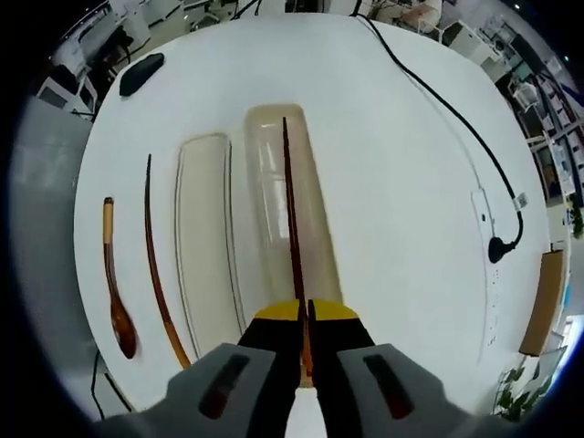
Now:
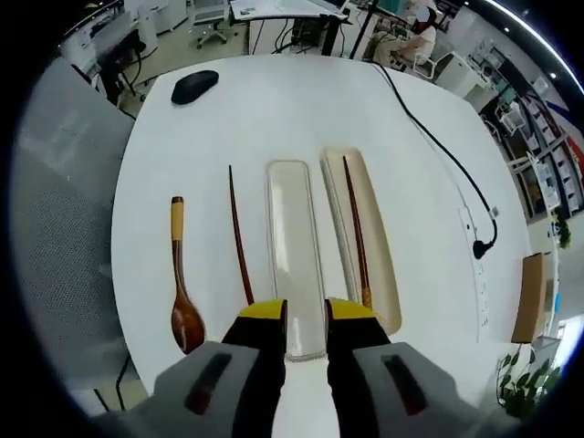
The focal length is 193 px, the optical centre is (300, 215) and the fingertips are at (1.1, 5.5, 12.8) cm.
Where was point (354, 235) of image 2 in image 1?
[286, 219]
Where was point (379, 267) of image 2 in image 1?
[319, 260]
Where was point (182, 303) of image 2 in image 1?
[113, 305]
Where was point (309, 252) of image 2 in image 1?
[216, 243]
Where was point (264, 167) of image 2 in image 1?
[182, 148]
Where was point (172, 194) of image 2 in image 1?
[107, 195]
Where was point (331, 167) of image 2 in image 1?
[260, 131]
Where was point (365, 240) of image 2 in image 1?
[301, 225]
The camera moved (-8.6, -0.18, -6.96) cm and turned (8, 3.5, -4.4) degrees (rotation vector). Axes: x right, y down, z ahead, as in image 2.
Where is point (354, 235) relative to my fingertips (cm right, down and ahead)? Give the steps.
Same point in image 1: (286, 219)
Lens distortion: small
Corrected for the turn = (286, 219) rotated by (-8, -3.5, 4.4) degrees = (273, 245)
Shift in x = 273 - 354 = -81 px
Pixels from centre = 273 - 300 = -27 px
Depth = (focal length · move right - pixels from centre · move ahead) / shift = (193 · (-8.6) - (-27) · (-6.96)) / (-81) = (-1659.8 - 187.92) / (-81) = -1847.72 / (-81) = 22.8 cm
Right of the camera ≈ 6.7 cm
Down from the camera ≈ 2.5 cm
Offset = (right, down, depth) - fingertips = (6.7, 2.5, 22.8) - (1.1, 5.5, 12.8) = (5.6, -3.0, 10.0) cm
Between the fingers? no
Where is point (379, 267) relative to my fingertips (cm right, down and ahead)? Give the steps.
Same point in image 1: (319, 260)
Lens distortion: too large to triangulate
Estimated depth ≈ 21.7 cm
Right of the camera ≈ 9.7 cm
Down from the camera ≈ 6.5 cm
Offset = (right, down, depth) - fingertips = (9.7, 6.5, 21.7) - (1.1, 5.5, 12.8) = (8.6, 1.0, 8.9) cm
Between the fingers? no
